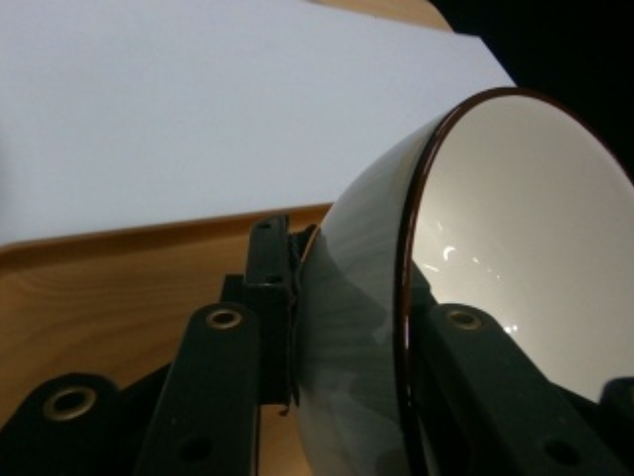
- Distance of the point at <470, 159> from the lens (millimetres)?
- It's about 157 millimetres away.
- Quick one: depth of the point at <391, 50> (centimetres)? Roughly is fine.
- Close to 45 centimetres.
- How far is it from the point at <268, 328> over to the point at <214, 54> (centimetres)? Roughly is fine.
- Close to 27 centimetres.
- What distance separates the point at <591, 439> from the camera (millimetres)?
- Its depth is about 52 millimetres.
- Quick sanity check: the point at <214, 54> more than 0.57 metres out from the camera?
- No.
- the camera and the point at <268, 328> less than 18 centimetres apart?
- Yes.
